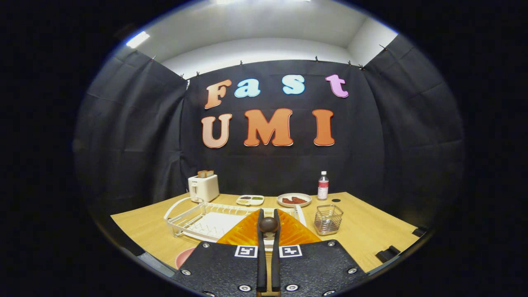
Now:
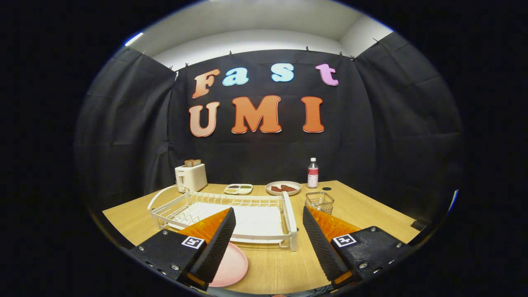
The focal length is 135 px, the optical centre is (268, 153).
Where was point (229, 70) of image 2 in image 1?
[241, 81]
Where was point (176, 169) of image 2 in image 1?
[190, 179]
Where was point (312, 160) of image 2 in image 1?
[323, 173]
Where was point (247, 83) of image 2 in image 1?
[259, 95]
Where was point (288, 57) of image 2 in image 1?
[298, 69]
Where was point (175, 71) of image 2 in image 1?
[187, 80]
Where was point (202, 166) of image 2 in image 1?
[215, 177]
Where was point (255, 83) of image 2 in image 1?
[267, 96]
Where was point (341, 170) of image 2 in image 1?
[350, 182]
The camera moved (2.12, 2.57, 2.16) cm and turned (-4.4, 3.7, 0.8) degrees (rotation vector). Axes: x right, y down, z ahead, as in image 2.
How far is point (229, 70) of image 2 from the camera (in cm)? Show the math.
Same point in image 1: (241, 81)
Lens distortion: too large to triangulate
Depth ≈ 90.5 cm
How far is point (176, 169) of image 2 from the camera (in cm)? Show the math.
Same point in image 1: (190, 179)
Lens distortion: too large to triangulate
Depth ≈ 59.0 cm
